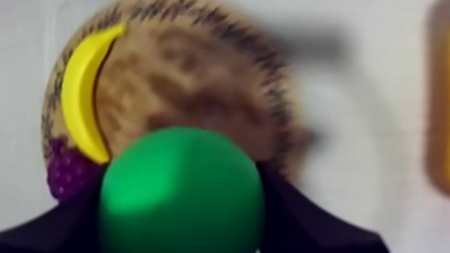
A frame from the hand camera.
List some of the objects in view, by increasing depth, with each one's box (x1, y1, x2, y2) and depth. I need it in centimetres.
purple toy grapes: [48, 137, 100, 201], 31.7 cm
yellow toy banana: [62, 23, 125, 163], 32.6 cm

